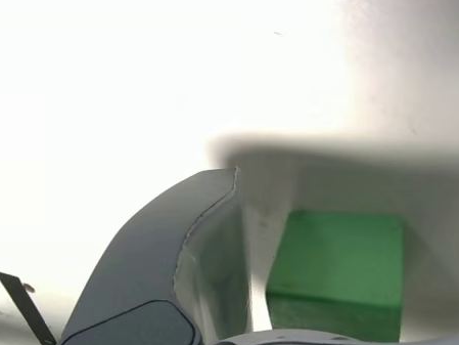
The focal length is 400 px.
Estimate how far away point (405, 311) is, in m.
0.17
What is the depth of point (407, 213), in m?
0.14
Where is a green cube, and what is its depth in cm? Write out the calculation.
Location: (335, 279)
Edge pixels: (271, 272), (402, 279)
Size in the image = sqrt((402 - 271)**2 + (279 - 272)**2) = 131 px
Actual size ~ 3.9 cm
Distance = focal length * actual size / size in the image = 400 * 3.9 / 131 = 11.9 cm
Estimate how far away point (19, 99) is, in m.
0.16
